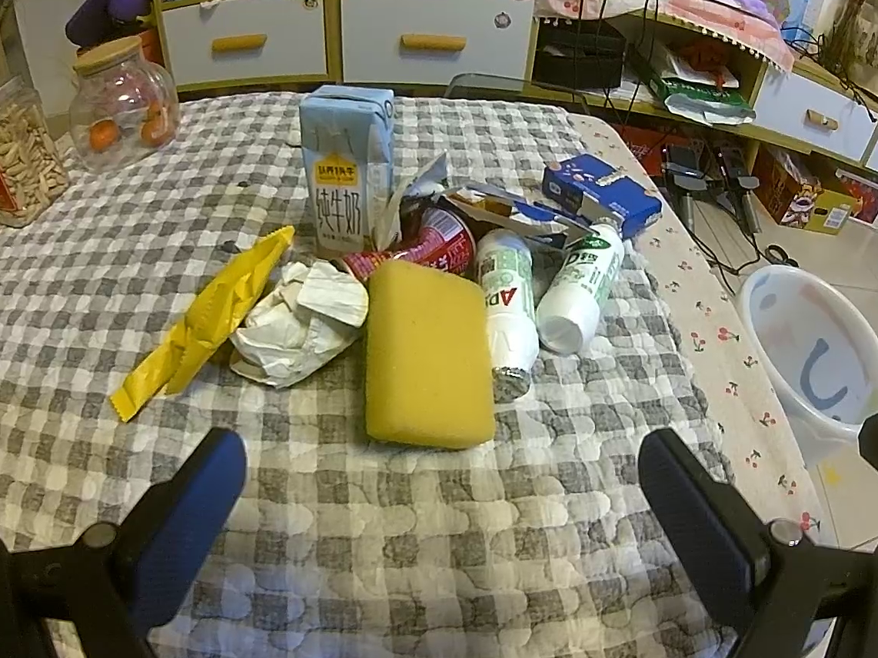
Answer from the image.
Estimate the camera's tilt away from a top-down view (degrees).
41°
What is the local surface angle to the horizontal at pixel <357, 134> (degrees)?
84°
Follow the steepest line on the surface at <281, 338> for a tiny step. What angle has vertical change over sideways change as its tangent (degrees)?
59°
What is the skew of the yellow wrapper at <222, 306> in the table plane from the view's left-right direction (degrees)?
53°
